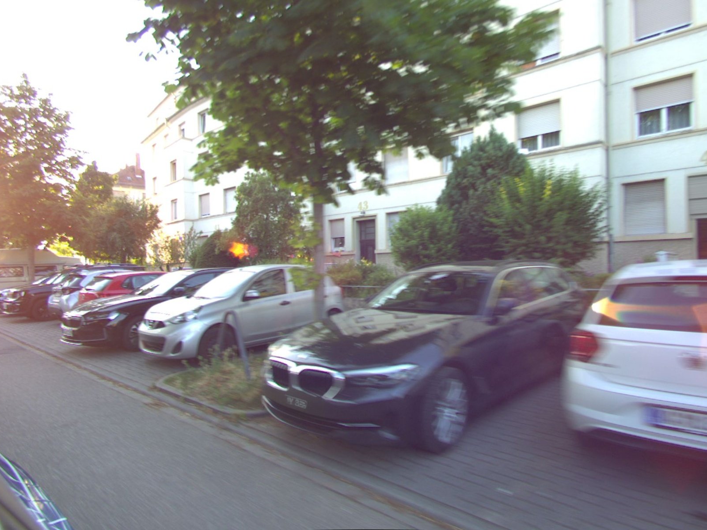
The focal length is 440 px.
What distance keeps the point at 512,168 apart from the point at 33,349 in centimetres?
1212

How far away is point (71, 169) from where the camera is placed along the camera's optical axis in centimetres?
1901

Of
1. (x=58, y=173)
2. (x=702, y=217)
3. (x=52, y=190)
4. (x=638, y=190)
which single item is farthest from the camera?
(x=52, y=190)

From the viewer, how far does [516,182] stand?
11659mm

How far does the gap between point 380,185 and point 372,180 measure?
0.46ft

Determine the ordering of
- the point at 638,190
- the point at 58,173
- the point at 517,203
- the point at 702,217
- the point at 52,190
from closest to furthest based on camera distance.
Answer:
the point at 517,203, the point at 702,217, the point at 638,190, the point at 58,173, the point at 52,190

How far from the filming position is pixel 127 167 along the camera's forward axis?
72.7 meters

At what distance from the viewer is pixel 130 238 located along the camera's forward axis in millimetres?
30679

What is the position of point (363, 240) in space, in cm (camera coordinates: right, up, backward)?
(56, 123, -2270)

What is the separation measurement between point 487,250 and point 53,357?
411 inches

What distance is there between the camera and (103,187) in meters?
41.6

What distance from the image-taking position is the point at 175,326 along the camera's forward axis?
6536 millimetres

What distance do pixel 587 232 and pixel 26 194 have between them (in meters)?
18.2

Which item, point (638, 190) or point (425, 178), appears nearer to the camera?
point (638, 190)

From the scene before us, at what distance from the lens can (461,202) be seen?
12.5 metres

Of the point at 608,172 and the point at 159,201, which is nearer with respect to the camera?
the point at 608,172

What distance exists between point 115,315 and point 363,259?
1516cm

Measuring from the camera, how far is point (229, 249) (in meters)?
20.2

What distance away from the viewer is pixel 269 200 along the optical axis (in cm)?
1964

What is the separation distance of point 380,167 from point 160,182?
1491 inches

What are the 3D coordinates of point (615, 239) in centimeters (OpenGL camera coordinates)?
(860, 82, -1410)

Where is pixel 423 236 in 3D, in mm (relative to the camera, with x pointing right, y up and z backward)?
(1971, 755, -12157)

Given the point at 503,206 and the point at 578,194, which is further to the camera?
the point at 503,206
